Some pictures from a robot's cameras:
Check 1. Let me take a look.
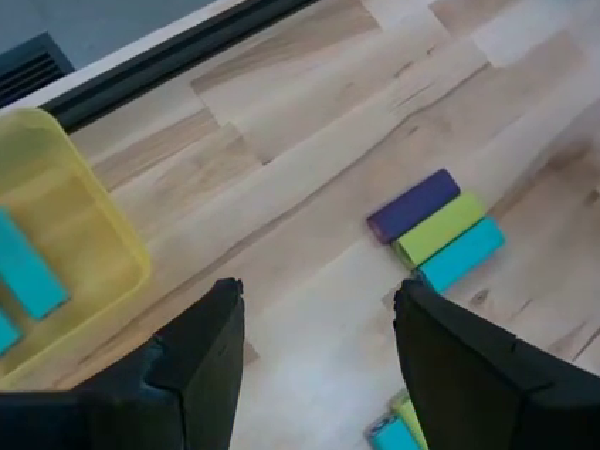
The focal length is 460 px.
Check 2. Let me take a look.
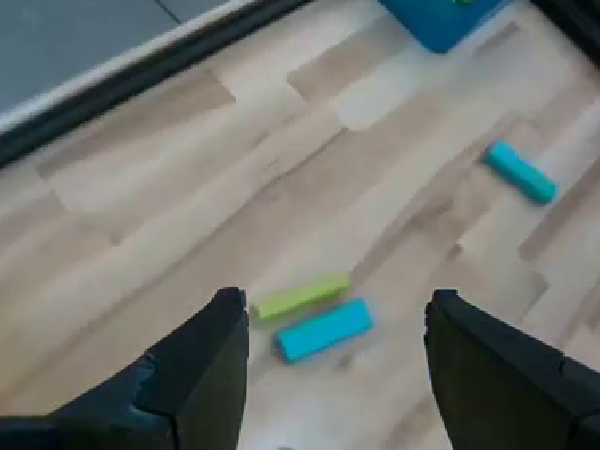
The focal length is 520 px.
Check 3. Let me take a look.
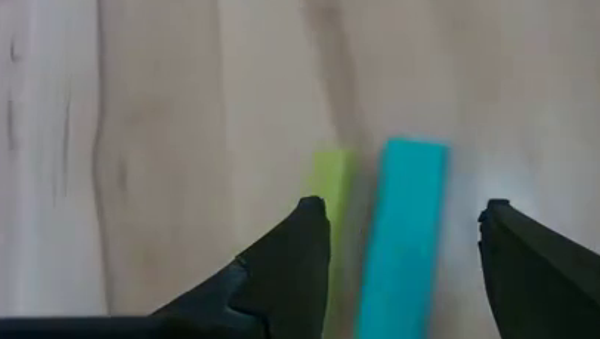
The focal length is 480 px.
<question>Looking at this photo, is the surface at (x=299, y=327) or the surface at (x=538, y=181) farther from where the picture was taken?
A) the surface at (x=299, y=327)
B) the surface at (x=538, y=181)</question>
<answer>B)</answer>
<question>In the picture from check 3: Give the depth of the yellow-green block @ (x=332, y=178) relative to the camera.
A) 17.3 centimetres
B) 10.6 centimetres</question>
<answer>A)</answer>
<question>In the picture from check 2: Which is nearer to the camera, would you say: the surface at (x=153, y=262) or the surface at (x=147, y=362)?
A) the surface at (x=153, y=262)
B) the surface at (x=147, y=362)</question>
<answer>B)</answer>
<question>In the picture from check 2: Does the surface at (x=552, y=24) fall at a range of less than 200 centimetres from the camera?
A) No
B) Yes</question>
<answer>B)</answer>
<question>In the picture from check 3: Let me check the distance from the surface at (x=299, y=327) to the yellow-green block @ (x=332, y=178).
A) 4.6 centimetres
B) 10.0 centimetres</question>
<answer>B)</answer>
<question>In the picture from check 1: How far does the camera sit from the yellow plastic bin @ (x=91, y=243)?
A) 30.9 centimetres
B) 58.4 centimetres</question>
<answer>A)</answer>
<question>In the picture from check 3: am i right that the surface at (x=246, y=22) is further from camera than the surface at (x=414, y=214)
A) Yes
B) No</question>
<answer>A)</answer>
